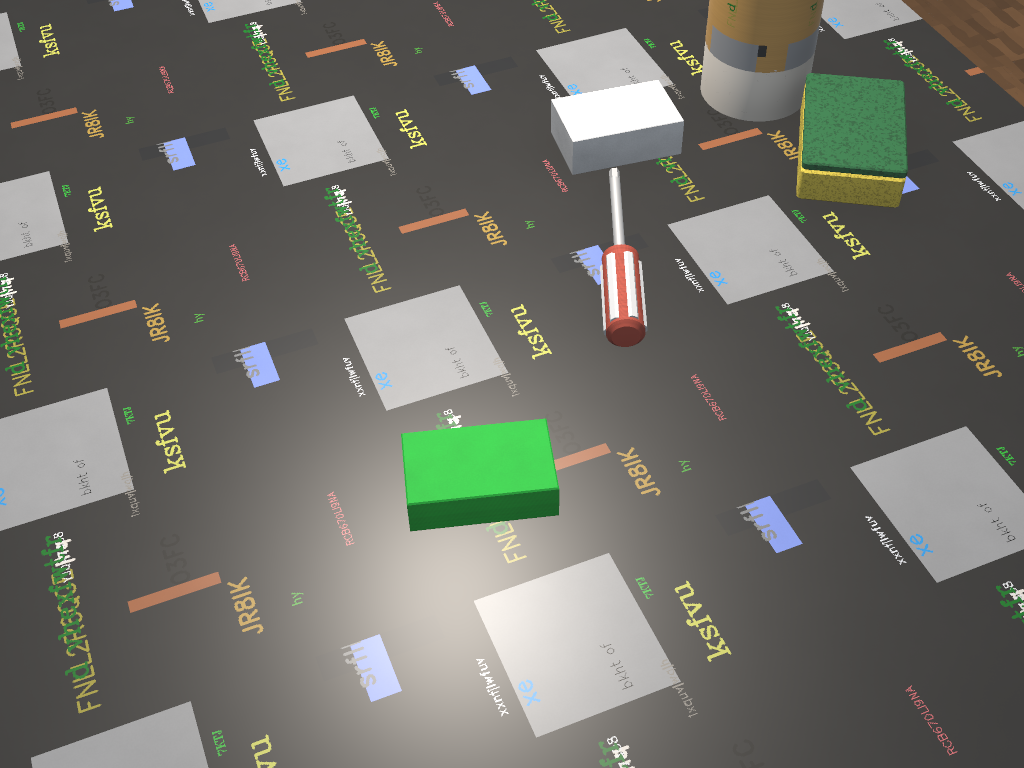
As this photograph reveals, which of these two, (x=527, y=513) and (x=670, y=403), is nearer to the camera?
(x=527, y=513)

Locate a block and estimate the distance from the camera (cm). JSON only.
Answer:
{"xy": [616, 126], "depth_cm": 86.4}

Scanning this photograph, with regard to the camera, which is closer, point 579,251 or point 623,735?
point 623,735

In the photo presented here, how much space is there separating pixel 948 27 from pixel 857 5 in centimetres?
133.7

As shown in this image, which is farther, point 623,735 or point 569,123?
point 569,123

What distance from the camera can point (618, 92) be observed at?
890 mm

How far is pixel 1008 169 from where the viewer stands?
2.855 feet

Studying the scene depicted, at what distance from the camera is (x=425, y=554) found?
0.669 meters

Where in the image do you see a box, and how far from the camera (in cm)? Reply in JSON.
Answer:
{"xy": [479, 474], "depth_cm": 67.3}

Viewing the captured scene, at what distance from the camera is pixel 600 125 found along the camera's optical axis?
2.839 feet

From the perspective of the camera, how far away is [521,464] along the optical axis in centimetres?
67.7

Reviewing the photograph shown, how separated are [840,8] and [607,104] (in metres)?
0.249

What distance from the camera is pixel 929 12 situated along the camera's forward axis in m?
2.251

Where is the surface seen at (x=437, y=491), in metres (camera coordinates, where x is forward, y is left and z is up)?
(0.666, 0.038, -0.055)

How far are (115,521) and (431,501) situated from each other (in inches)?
6.71

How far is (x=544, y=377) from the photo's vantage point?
0.751m

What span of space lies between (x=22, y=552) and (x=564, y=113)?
44.2 centimetres

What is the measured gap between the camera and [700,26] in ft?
3.259

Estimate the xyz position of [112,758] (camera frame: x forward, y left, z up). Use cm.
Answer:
(59.6, 18.3, -17.1)
